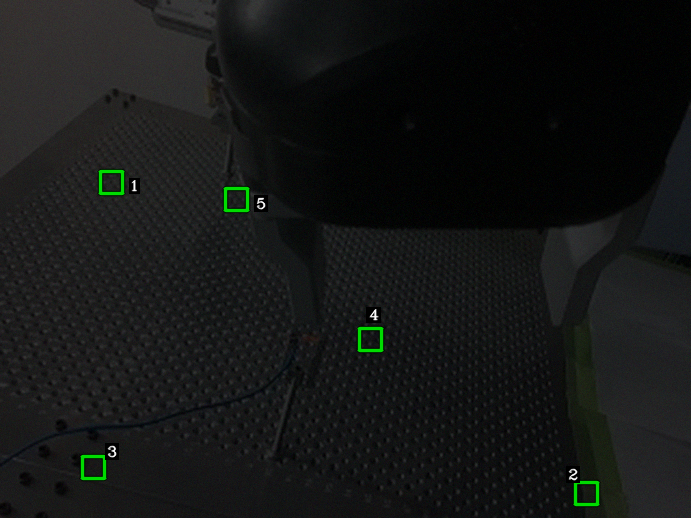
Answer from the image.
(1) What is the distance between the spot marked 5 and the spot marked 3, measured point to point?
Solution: ~48.4 cm.
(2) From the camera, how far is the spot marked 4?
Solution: ~81.7 cm.
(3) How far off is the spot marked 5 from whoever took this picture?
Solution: ~99.4 cm.
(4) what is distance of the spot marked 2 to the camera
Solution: ~70.1 cm.
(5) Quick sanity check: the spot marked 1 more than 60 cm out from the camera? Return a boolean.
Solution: True
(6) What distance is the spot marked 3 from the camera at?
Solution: ~60.2 cm.
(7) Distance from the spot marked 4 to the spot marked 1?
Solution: ~43.8 cm.
